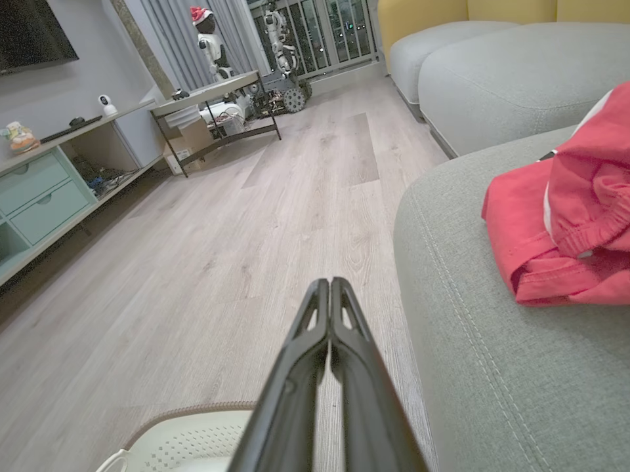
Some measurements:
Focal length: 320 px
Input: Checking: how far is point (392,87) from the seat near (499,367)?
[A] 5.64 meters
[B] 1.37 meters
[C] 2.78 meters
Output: [C]
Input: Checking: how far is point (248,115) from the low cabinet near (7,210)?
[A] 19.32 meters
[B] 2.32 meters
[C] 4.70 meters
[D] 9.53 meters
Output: [B]
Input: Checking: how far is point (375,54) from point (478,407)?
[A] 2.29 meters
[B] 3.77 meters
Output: [B]
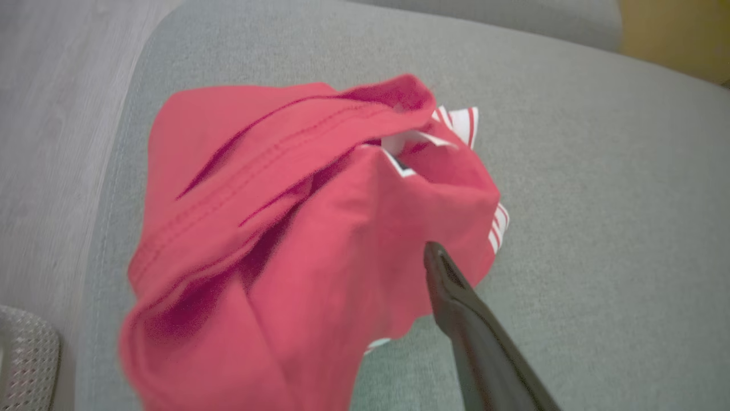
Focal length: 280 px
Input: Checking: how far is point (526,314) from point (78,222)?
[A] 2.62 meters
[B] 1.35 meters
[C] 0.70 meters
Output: [C]
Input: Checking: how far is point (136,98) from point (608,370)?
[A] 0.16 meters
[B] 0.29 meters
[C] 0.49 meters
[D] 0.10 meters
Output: [C]
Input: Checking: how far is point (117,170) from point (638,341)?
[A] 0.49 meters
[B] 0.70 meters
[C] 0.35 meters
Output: [A]
